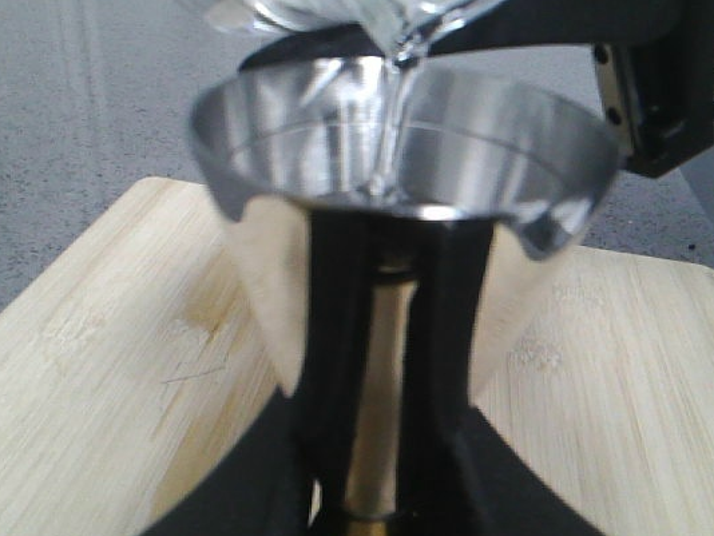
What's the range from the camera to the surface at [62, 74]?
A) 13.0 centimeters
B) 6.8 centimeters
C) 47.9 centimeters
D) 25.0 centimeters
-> C) 47.9 centimeters
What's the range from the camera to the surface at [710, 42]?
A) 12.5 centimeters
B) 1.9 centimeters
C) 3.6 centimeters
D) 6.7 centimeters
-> A) 12.5 centimeters
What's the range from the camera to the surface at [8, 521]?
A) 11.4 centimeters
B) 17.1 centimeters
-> B) 17.1 centimeters
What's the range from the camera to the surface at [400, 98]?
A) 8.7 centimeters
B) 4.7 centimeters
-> A) 8.7 centimeters
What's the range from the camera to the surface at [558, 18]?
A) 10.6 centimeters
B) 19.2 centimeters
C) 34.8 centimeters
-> A) 10.6 centimeters
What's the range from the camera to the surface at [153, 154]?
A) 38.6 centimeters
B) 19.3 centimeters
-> A) 38.6 centimeters
